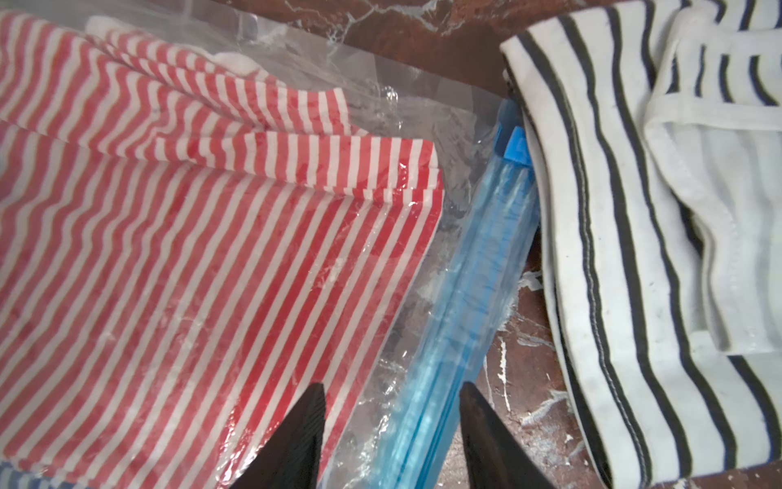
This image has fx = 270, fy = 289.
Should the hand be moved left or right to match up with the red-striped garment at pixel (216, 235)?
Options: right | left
left
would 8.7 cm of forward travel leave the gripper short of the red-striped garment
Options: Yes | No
No
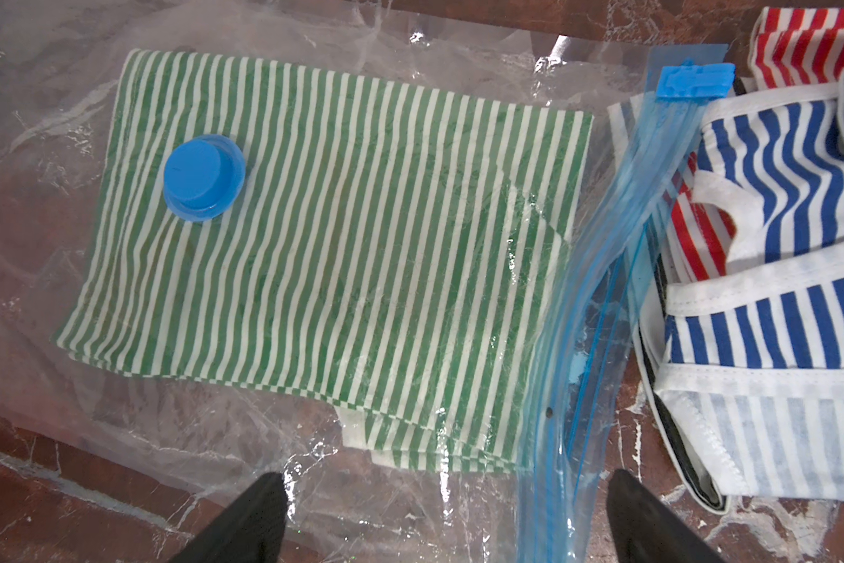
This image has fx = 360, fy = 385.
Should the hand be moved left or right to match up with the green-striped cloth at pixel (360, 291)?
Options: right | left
left
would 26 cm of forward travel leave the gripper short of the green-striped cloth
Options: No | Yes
No
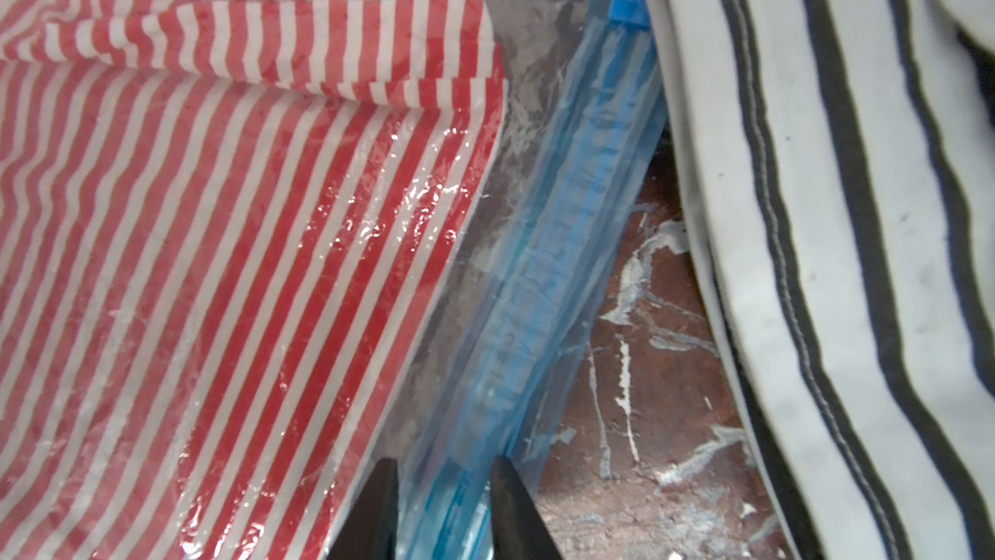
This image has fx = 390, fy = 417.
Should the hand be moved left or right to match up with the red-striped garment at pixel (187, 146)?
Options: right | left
left
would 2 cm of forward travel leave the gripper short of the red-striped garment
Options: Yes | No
Yes
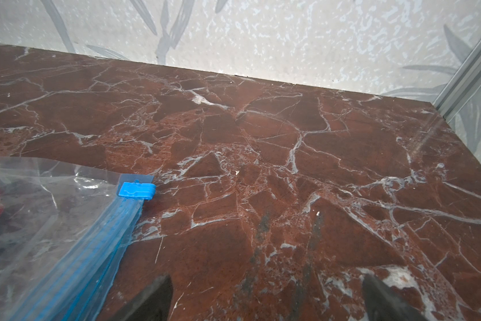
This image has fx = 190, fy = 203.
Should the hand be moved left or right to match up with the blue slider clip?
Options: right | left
left
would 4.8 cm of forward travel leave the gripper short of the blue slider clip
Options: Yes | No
Yes
